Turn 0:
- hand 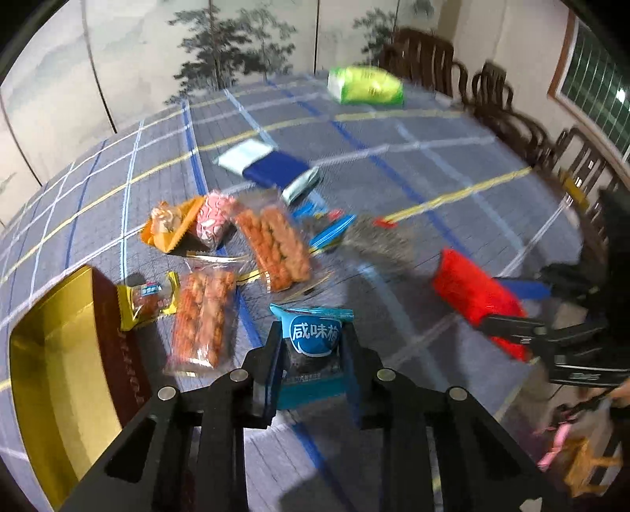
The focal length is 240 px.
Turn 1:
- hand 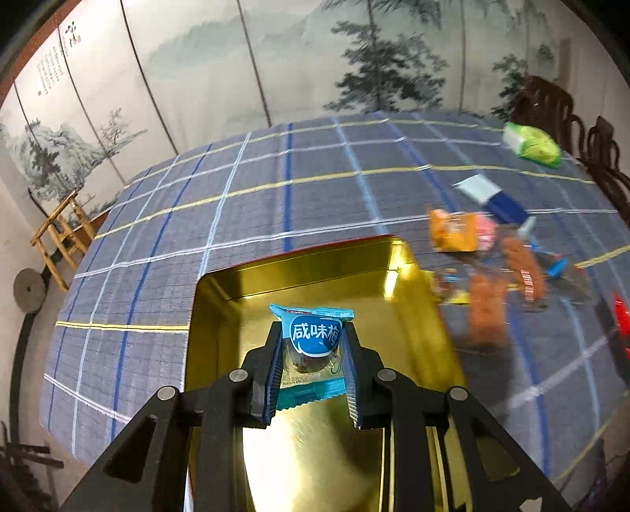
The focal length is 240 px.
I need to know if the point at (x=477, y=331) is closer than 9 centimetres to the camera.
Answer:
no
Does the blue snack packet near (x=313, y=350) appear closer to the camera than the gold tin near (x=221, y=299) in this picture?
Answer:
yes
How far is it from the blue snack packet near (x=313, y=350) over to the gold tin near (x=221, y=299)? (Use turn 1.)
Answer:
13.5 centimetres
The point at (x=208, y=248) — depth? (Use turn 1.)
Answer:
28.4 centimetres
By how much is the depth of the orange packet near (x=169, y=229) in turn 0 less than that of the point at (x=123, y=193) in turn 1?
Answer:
32.0 centimetres
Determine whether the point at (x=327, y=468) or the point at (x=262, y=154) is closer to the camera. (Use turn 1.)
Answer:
the point at (x=327, y=468)
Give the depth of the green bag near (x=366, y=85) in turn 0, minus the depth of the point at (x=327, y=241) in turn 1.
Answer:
9.1 centimetres
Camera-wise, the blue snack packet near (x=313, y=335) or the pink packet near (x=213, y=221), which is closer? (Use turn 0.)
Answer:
the blue snack packet
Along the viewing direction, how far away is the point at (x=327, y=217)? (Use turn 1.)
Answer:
28.3 centimetres
